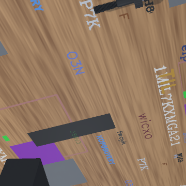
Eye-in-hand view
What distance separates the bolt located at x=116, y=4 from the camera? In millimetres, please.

181 millimetres

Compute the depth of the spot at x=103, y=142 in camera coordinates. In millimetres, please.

282 millimetres

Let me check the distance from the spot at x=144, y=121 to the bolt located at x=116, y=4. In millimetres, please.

131 millimetres

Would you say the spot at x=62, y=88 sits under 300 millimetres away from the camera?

yes

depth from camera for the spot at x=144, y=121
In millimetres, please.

261 millimetres

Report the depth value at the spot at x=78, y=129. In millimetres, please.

271 millimetres

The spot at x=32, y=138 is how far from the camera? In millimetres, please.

281 millimetres

